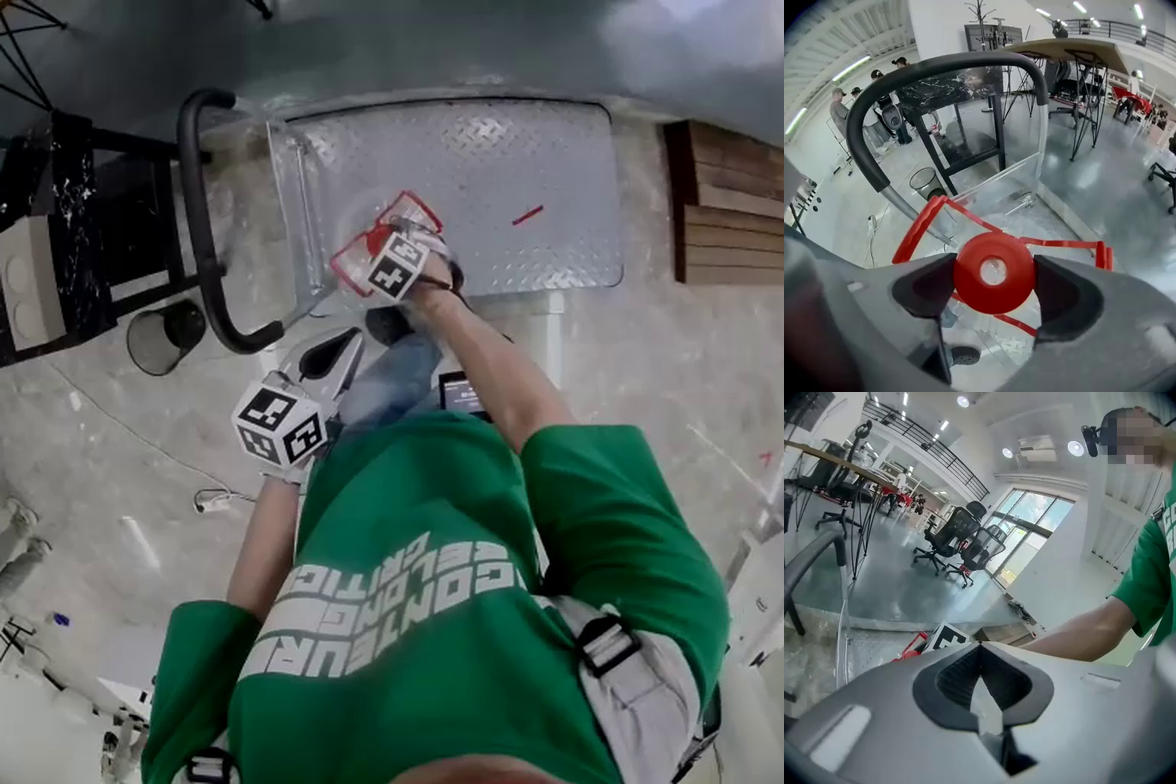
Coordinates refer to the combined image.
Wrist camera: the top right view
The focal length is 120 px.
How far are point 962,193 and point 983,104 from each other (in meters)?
2.280

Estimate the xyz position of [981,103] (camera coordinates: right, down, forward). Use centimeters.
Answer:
(-2.4, -185.5, 196.2)

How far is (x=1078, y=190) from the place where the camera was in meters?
0.512

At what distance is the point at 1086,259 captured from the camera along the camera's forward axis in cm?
38.9

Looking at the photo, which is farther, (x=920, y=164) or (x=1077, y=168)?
(x=920, y=164)

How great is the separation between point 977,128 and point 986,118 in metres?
0.391

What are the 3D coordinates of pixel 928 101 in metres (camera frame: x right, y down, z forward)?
(-0.231, -0.401, 0.403)

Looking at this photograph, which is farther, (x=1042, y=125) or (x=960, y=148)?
(x=960, y=148)

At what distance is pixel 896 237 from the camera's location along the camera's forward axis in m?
0.914

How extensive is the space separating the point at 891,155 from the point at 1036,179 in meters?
2.734

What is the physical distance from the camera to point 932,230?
0.362m

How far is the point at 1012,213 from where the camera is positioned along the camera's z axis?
0.636m

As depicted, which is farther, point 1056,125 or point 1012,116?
point 1012,116

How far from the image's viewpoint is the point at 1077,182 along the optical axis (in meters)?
0.543

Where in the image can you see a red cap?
(993, 272)

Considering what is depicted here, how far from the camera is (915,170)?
146.5 centimetres

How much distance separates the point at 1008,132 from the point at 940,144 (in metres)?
0.654

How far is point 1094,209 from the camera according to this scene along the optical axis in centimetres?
42.6
